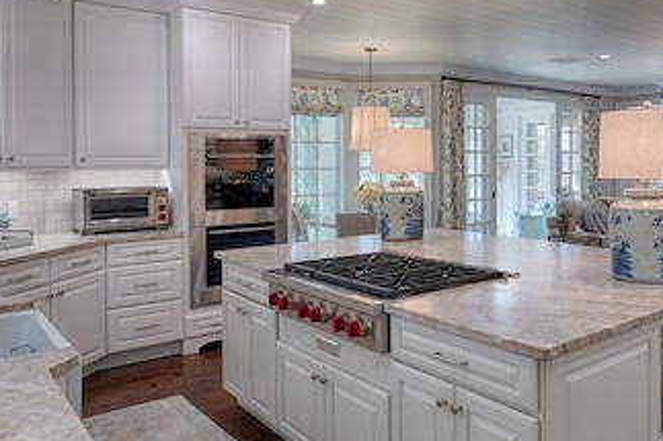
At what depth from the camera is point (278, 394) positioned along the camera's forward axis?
3.03 m

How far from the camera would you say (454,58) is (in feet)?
21.9

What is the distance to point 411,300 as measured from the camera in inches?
84.9

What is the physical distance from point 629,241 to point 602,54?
15.6 ft

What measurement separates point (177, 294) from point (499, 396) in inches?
132

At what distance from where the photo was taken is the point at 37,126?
4.24 m

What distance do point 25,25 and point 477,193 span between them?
211 inches

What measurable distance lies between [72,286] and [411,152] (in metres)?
2.20

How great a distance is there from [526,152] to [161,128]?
5.71 metres

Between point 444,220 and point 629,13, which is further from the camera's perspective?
point 444,220

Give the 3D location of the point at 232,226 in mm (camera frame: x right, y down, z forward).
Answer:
(-684, 37, 4884)

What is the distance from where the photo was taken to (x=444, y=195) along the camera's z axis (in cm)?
734

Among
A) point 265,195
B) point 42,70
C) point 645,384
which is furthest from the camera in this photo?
point 265,195

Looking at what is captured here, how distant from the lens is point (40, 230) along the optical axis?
471 cm

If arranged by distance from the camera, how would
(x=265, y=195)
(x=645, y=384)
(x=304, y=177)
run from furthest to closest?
(x=304, y=177) → (x=265, y=195) → (x=645, y=384)

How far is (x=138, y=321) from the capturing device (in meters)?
4.59

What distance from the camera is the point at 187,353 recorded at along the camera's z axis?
482 cm

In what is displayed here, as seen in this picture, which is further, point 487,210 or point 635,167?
point 487,210

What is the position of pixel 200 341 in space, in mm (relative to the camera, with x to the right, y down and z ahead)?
(-899, 865, 4862)

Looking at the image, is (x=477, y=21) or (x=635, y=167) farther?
(x=477, y=21)

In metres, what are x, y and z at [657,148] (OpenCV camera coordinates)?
(1.19, -0.26, 2.11)

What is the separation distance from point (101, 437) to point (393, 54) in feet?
14.8

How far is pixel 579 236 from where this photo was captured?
20.7ft
